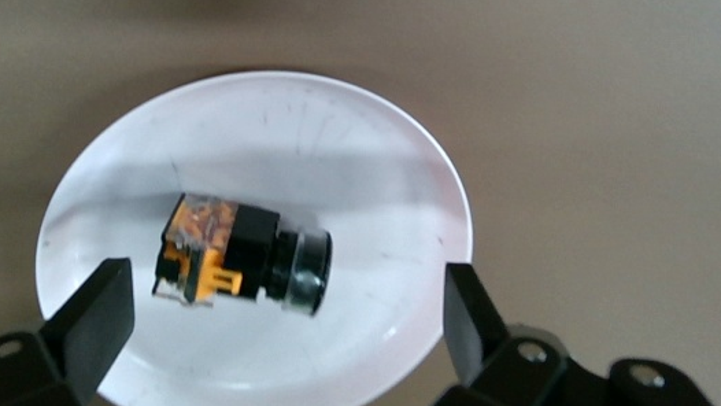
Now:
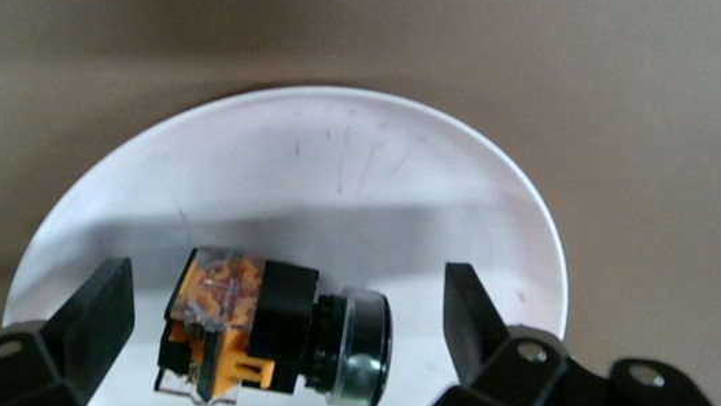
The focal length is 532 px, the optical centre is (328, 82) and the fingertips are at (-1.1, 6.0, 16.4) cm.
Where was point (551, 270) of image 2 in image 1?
[461, 219]
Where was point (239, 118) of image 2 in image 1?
[220, 93]
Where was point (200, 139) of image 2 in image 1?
[190, 108]
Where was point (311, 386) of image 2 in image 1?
[270, 295]
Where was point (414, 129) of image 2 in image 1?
[357, 106]
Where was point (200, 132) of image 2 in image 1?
[190, 103]
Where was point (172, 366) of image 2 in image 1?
[165, 276]
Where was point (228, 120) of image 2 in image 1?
[211, 94]
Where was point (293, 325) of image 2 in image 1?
[257, 248]
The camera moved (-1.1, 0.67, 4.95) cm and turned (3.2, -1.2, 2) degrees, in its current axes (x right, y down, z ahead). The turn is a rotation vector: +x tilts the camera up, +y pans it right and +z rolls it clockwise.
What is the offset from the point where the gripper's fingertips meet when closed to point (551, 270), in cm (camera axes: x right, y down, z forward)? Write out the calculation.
Same point in image 1: (461, 219)
Lens distortion: small
Without the rotation = (461, 219) rotated by (-3.2, 1.2, -2) degrees = (480, 247)
Shift in x = 480 − 551 = -71 px
Pixels from centre = 480 − 328 = 152 px
Depth = (focal length × move right − pixels from centre × move ahead) ÷ shift = (532 × (-1.1) − 152 × 4.95) ÷ (-71) = (-585.2 − 752.4) ÷ (-71) = -1337.6 ÷ (-71) = 18.8 cm
Right of the camera = (x − centre x) × depth ÷ focal length = (551 − 328) × 18.8 ÷ 532 = 7.9 cm
Down from the camera = (y − centre y) × depth ÷ focal length = (270 − 82) × 18.8 ÷ 532 = 6.6 cm
From the fingertips = (right, down, depth) − fingertips = (7.9, 6.6, 18.8) − (-1.1, 6.0, 16.4) = (9.0, 0.6, 2.4) cm
Between the fingers? no
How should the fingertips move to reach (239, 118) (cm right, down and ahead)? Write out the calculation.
Same point in image 1: (220, 93)
Lens distortion: small
Without the rotation = (220, 93) rotated by (-3.2, 1.2, -2) degrees = (232, 126)
Shift in y = 126 − 118 = 8 px, too small to triangulate
Depth by eye ≈ 16.3 cm
Right of the camera = (x − centre x) × depth ÷ focal length = (239 − 328) × 16.3 ÷ 532 = -2.7 cm
Down from the camera = (y − centre y) × depth ÷ focal length = (118 − 82) × 16.3 ÷ 532 = 1.1 cm
From the fingertips = (right, down, depth) − fingertips = (-2.7, 1.1, 16.3) − (-1.1, 6.0, 16.4) = (-1.6, -4.9, -0.1) cm
Between the fingers? no
